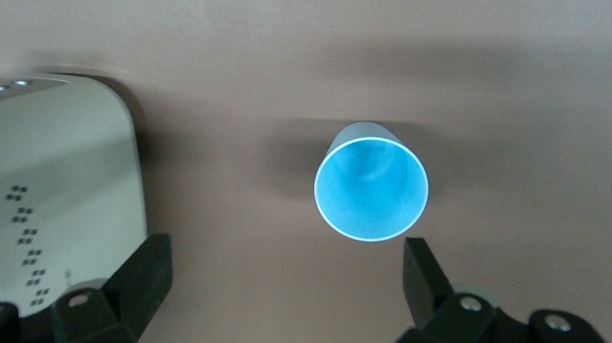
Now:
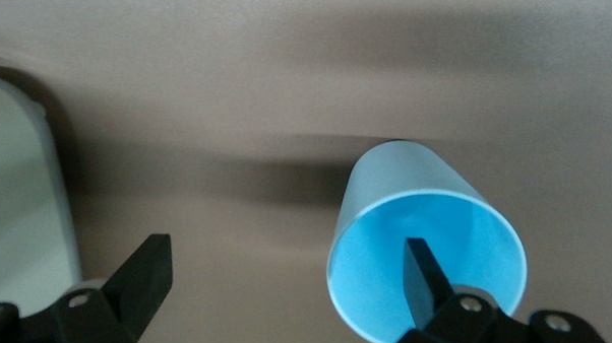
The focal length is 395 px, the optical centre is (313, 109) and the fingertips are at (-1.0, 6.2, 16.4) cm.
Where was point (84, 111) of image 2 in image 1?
[155, 106]
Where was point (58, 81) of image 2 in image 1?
[137, 85]
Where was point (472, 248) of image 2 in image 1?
[407, 186]
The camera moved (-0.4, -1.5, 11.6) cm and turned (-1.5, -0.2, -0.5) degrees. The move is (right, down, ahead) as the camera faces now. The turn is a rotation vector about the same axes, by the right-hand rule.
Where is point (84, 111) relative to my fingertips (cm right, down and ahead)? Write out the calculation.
Same point in image 1: (155, 106)
Lens distortion: small
Corrected for the turn = (155, 106) rotated by (1.5, 0.2, 0.5) degrees = (157, 94)
Disparity in x = 157 − 84 = 73 px
Pixels from centre = 157 − 313 = -156 px
Depth = (focal length × move right − pixels from centre × move ahead) / disparity = (395 × (-0.4) − (-156) × 11.6) / 73 = (-158 − (-1809.6)) / 73 = 1651.6 / 73 = 22.6 cm
Right of the camera = (x − centre x) × depth / focal length = (84 − 313) × 22.6 / 395 = -13.1 cm
Down from the camera = (y − centre y) × depth / focal length = (111 − 109) × 22.6 / 395 = 0.1 cm
Offset = (right, down, depth) − fingertips = (-13.1, 0.1, 22.6) − (-1.0, 6.2, 16.4) = (-12.1, -6.1, 6.2) cm
Between the fingers? no
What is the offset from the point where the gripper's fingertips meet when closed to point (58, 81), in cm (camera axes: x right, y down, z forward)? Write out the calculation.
Same point in image 1: (137, 85)
Lens distortion: small
Corrected for the turn = (137, 85) rotated by (1.5, 0.2, 0.5) degrees = (139, 73)
Disparity in x = 139 − 58 = 81 px
Pixels from centre = 139 − 313 = -174 px
Depth = (focal length × move right − pixels from centre × move ahead) / disparity = (395 × (-0.4) − (-174) × 11.6) / 81 = (-158 − (-2018.4)) / 81 = 1860.4 / 81 = 23.0 cm
Right of the camera ≈ -15.0 cm
Down from the camera ≈ -1.7 cm
Offset = (right, down, depth) − fingertips = (-15.0, -1.7, 23.0) − (-1.0, 6.2, 16.4) = (-14.0, -7.9, 6.6) cm
Between the fingers? no
